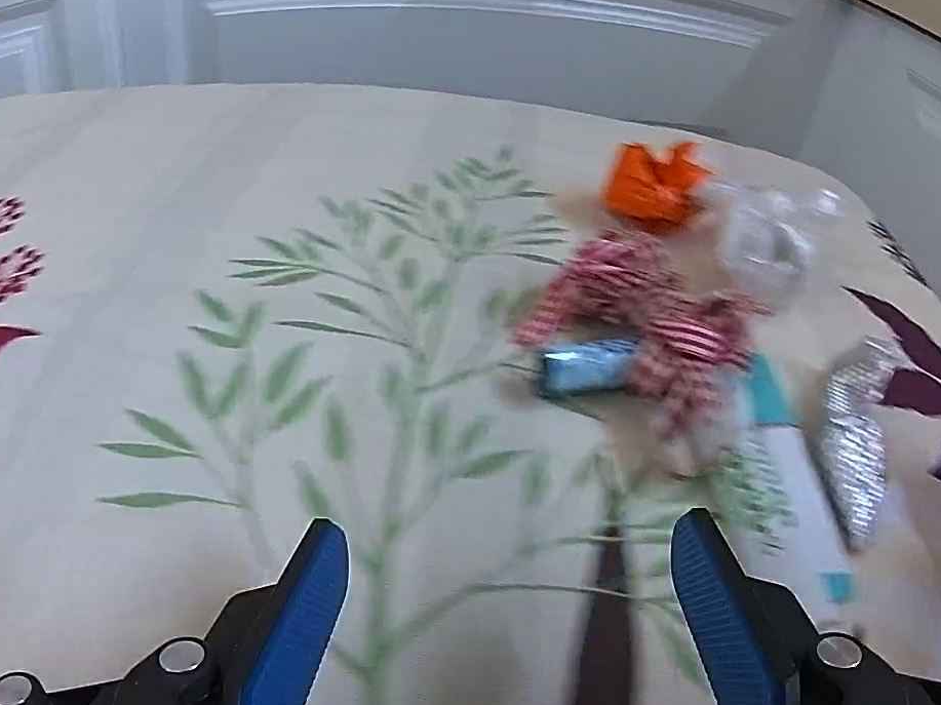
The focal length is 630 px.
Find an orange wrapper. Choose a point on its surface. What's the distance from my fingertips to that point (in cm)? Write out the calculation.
Where the fingertips would meet: pixel (507, 535), depth ≈ 13.1 cm
Orange wrapper: pixel (651, 190), depth ≈ 25.9 cm
Forward = object depth − fingertip depth = 25.9 − 13.1 = 12.8 cm
Right of the fingertips ≈ 6.2 cm
Down from the fingertips ≈ -11.3 cm
Total distance = √(forward² + right² + down²) = √(12.8² + 6.2² + (-11.3)²) = 18.2 cm
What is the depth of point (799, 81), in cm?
67.2
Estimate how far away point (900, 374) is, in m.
0.232
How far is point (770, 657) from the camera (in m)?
0.074
